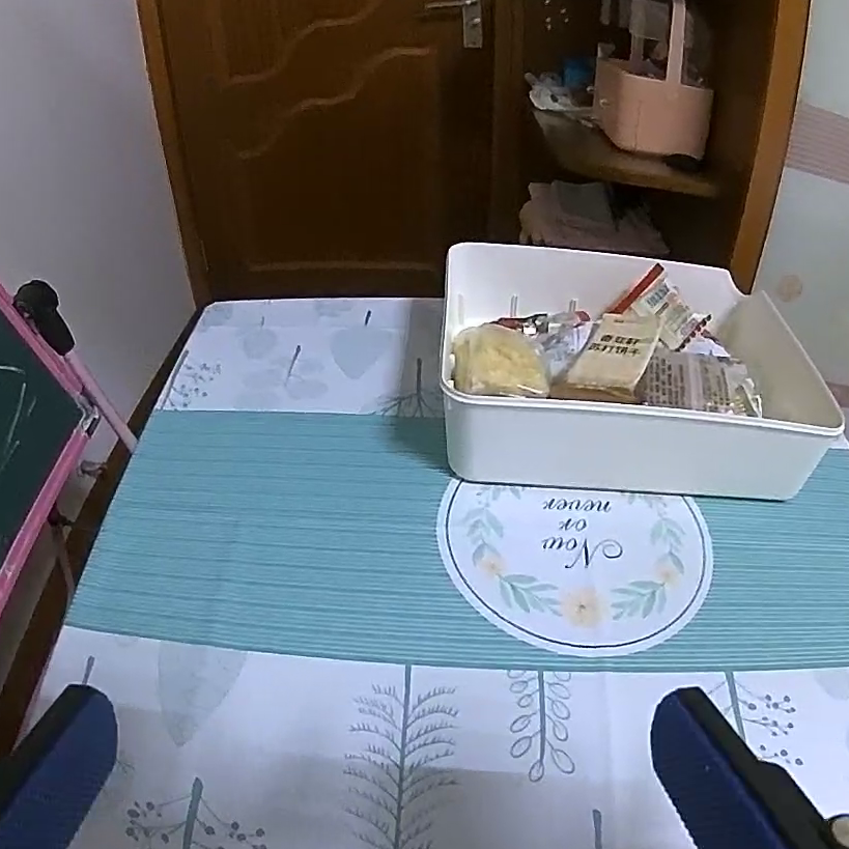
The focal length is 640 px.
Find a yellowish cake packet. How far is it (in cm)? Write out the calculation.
Position in the image: (501, 360)
Edges: (452, 361), (542, 361)
Apparent size = 542 − 452 = 90 px
Physical size ≈ 7.1 cm
Distance from the camera = focal length × physical size ÷ apparent size = 640 × 7.1 ÷ 90 = 50.5 cm
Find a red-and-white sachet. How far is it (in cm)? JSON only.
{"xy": [661, 298], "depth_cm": 50.9}
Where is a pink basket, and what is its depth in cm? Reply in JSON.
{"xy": [651, 106], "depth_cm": 83.9}
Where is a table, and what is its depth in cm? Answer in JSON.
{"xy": [278, 515], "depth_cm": 45.9}
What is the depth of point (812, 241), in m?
0.82
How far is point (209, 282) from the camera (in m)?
1.74
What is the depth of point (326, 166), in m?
1.45
